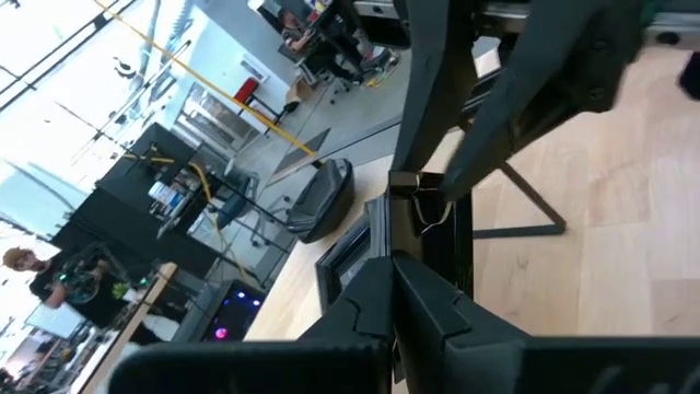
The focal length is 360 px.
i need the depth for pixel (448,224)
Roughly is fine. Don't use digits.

thirteen centimetres

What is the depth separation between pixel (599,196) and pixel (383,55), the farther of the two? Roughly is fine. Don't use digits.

three hundred sixty-nine centimetres

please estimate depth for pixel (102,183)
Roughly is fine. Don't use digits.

two hundred forty-two centimetres

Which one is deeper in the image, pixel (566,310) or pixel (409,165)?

pixel (566,310)

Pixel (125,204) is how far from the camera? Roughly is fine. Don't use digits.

two hundred forty-eight centimetres

